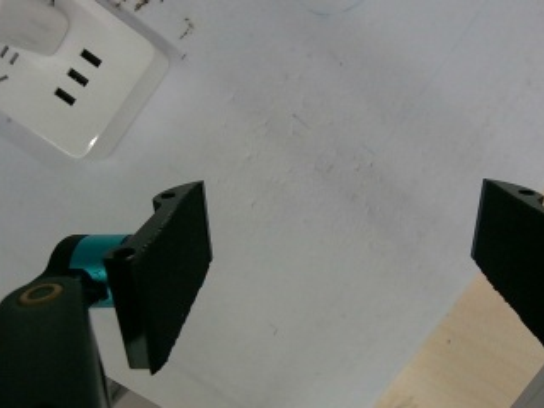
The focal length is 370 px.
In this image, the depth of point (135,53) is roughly 22.8 centimeters.
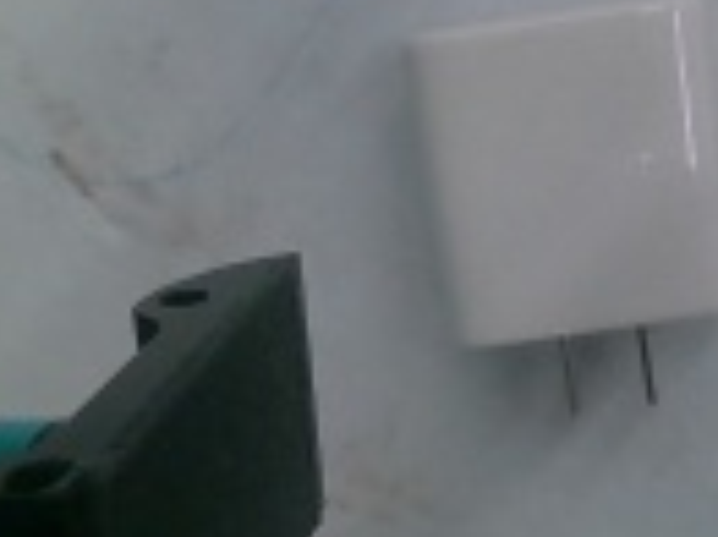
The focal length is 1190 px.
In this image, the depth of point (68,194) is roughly 22.3 centimeters.
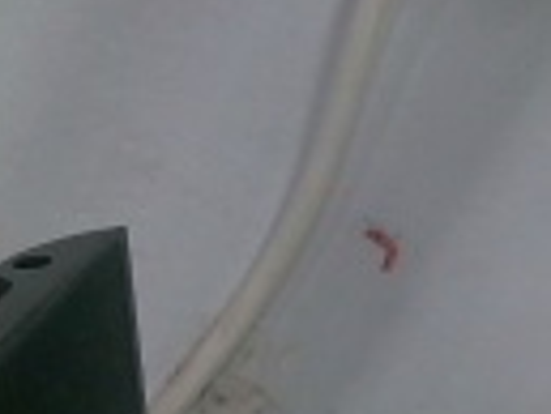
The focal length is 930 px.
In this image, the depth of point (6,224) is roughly 23.1 centimeters.
